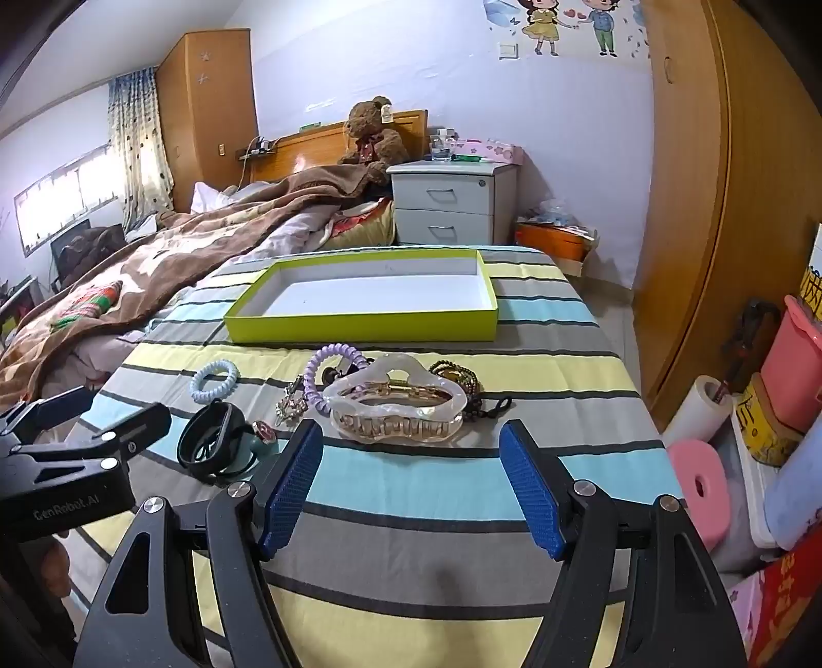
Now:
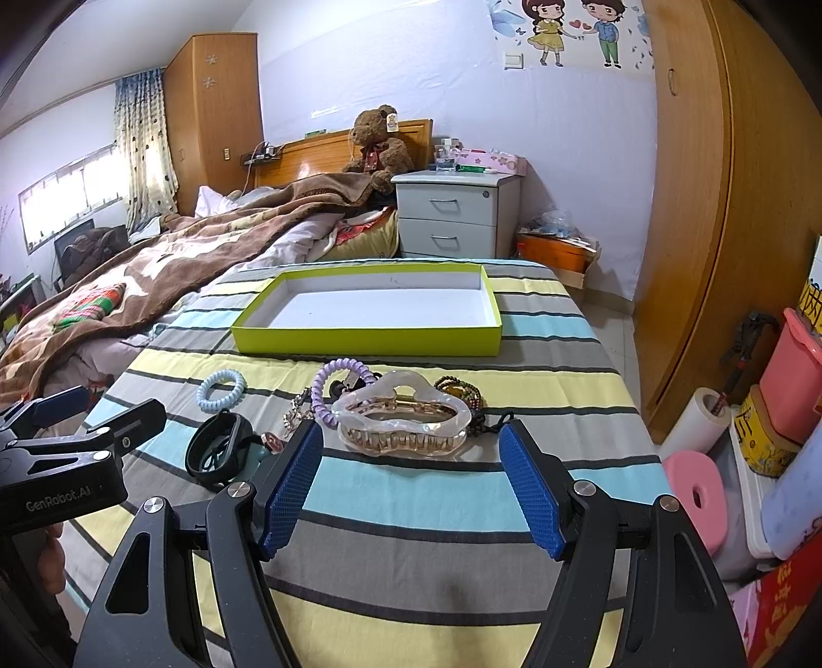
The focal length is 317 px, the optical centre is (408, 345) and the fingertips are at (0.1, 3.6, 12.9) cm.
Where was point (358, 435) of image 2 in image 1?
[351, 421]
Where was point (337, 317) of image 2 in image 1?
[331, 305]
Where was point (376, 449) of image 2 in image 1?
[369, 436]
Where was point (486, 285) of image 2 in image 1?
[482, 271]
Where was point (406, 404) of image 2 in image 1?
[400, 389]
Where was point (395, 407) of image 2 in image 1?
[388, 392]
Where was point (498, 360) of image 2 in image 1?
[495, 344]
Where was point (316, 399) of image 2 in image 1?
[308, 386]
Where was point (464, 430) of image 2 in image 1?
[460, 414]
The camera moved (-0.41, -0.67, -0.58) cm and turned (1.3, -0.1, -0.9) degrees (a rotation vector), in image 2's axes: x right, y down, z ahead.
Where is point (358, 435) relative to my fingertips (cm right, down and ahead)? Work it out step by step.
Same point in image 1: (351, 421)
Lens distortion: small
Without the rotation = (351, 421) rotated by (-1.3, 0.1, 0.9) degrees = (350, 428)
Shift in x = 350 - 358 = -8 px, too small to triangulate
Depth: about 19.8 cm
Right of the camera: about -3.2 cm
Down from the camera: about 5.9 cm
Offset = (right, down, depth) - fingertips = (-3.2, 5.9, 19.8) - (0.1, 3.6, 12.9) = (-3.3, 2.3, 6.9) cm
Between the fingers? no
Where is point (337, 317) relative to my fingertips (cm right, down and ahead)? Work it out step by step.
Same point in image 1: (331, 305)
Lens distortion: small
Without the rotation = (331, 305) rotated by (-1.3, 0.1, 0.9) degrees = (332, 311)
Shift in y = 311 - 317 = -6 px, too small to triangulate
Depth: about 36.1 cm
Right of the camera: about -8.3 cm
Down from the camera: about -3.2 cm
Offset = (right, down, depth) - fingertips = (-8.3, -3.2, 36.1) - (0.1, 3.6, 12.9) = (-8.4, -6.8, 23.2) cm
Between the fingers? no
